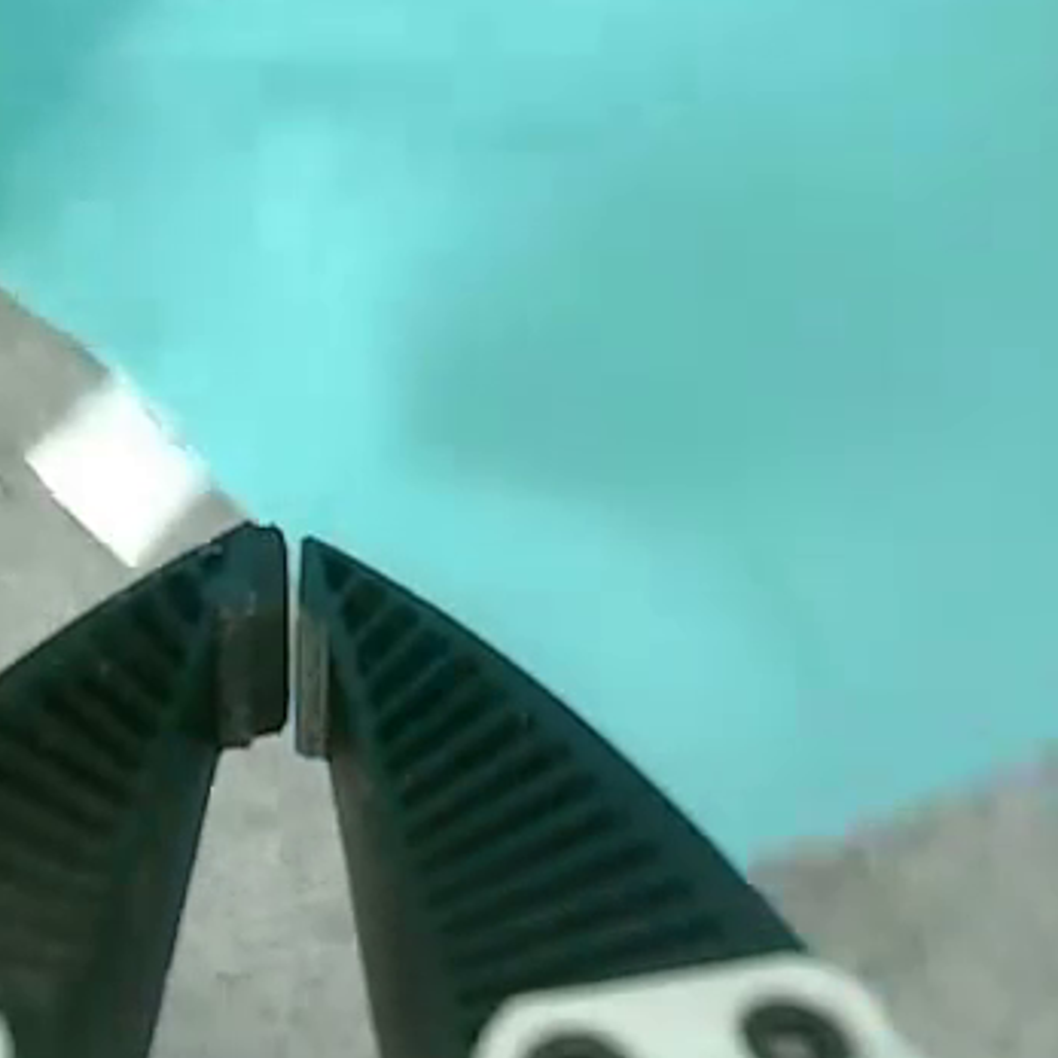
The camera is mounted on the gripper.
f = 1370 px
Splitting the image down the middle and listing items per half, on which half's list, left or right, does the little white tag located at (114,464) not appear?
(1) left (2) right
2

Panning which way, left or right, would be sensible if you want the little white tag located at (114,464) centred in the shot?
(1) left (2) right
1

